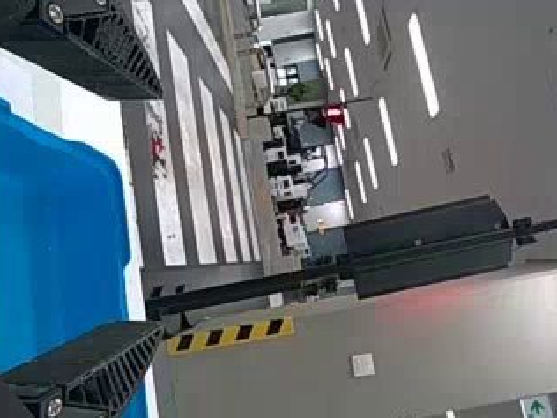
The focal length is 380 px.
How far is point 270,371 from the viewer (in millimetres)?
2334

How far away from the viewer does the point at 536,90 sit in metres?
2.56

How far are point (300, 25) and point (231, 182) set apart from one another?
14.359 feet

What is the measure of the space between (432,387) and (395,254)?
112.5 centimetres

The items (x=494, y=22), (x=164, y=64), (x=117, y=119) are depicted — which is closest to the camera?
(x=117, y=119)

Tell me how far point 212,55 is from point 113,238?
5854 millimetres

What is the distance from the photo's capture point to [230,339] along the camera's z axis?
94.20 inches

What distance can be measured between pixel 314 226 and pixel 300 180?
1137mm

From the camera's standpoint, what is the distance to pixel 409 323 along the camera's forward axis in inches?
89.00

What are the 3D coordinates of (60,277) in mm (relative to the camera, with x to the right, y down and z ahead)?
(-232, 74, 424)

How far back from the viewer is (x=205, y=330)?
8.081ft

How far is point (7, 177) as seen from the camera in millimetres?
390

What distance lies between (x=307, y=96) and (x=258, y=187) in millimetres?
2195

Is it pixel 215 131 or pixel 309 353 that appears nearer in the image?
pixel 309 353

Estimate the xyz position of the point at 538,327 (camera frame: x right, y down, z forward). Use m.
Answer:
(1.544, 0.703, 2.159)

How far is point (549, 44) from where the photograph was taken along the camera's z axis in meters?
2.37

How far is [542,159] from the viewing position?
8.627 feet

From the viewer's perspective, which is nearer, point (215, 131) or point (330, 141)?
point (215, 131)

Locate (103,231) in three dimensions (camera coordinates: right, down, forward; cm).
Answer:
(-19.5, 2.6, 44.0)

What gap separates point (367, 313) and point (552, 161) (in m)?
1.68

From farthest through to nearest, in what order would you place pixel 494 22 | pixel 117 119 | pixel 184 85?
pixel 184 85 → pixel 494 22 → pixel 117 119

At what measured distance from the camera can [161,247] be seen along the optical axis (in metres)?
2.64

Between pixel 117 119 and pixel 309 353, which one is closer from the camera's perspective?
pixel 117 119
